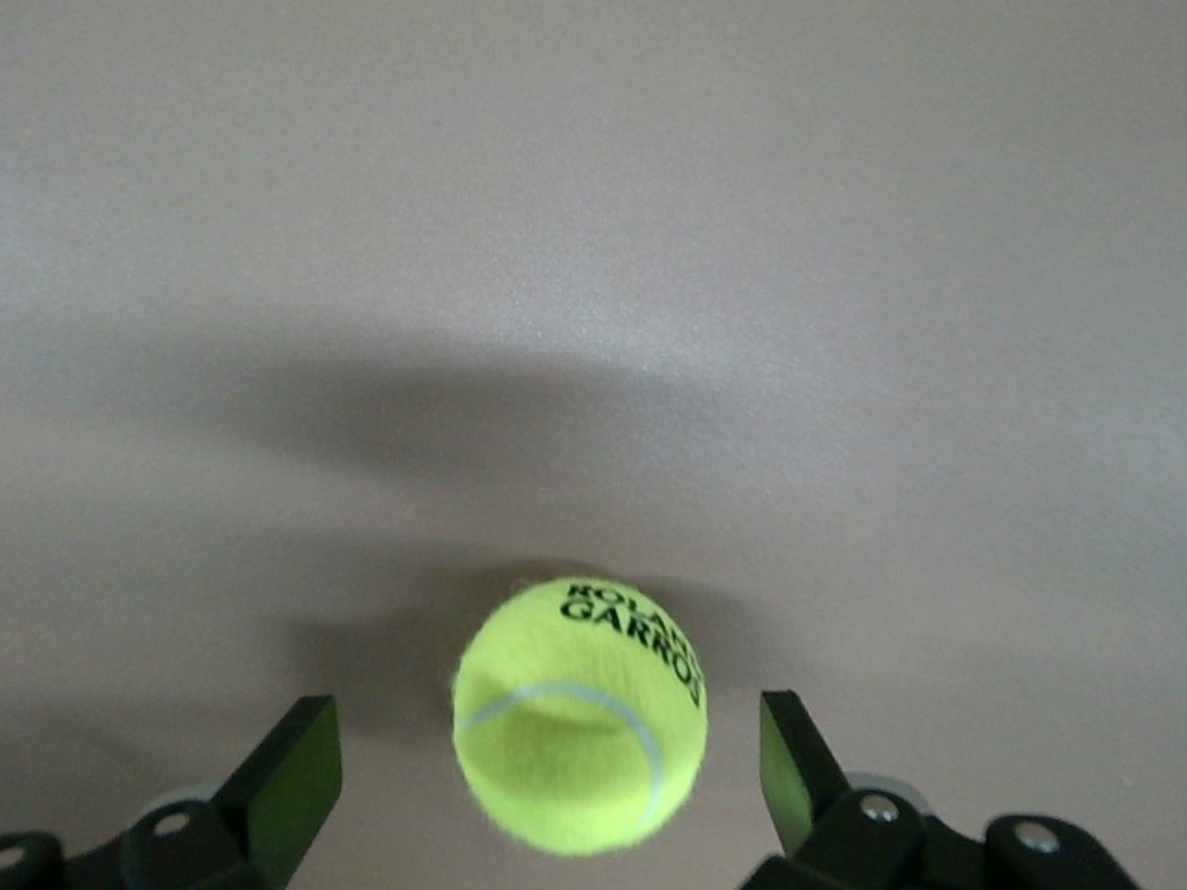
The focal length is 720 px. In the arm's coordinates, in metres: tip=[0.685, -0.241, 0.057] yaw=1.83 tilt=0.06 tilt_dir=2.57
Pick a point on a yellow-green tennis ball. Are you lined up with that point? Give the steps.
Yellow-green tennis ball: pixel (581, 712)
Where the gripper would land: (550, 705)
Offset right in the picture ≈ 0.007 m
Offset up in the picture ≈ -0.002 m
Picture right, in the arm's axes = (cos(yaw), sin(yaw)) = (cos(1.83), sin(1.83)) = (-0.256, 0.967)
Picture up, in the arm's axes = (-sin(yaw), cos(yaw)) = (-0.967, -0.256)
Move = offset right × picture right + offset up × picture up = 0.007 × (-0.256, 0.967) + (-0.002) × (-0.967, -0.256) = (0.000, 0.007) m
New position = tip + move = (0.685, -0.241) + (0.000, 0.007) = (0.685, -0.234) m
Distance to move = √(0.000² + 0.007²) = 0.007 m
Lined up (within 0.02 m)? 0.007 < 0.02, so yes
